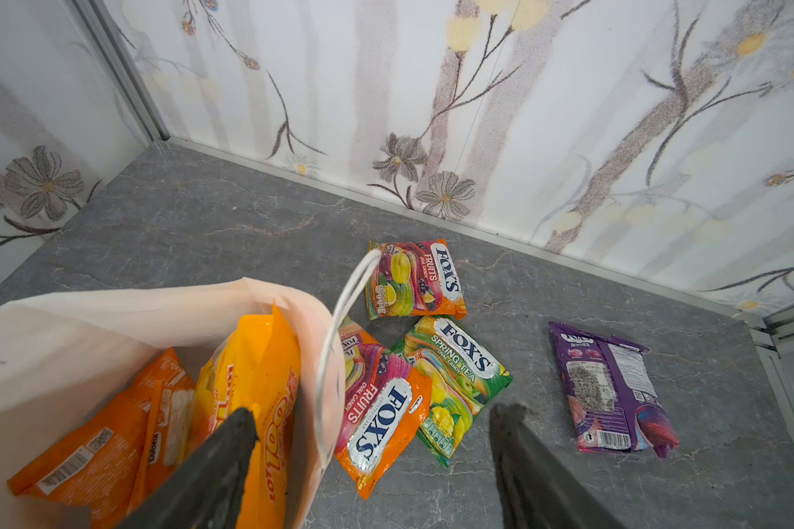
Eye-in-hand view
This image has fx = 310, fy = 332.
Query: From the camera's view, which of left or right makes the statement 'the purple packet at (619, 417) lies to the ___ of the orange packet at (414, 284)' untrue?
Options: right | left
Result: left
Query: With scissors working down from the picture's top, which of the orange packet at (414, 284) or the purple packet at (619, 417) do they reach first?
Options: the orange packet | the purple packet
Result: the orange packet
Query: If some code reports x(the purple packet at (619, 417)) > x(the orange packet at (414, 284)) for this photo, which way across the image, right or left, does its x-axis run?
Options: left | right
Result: right
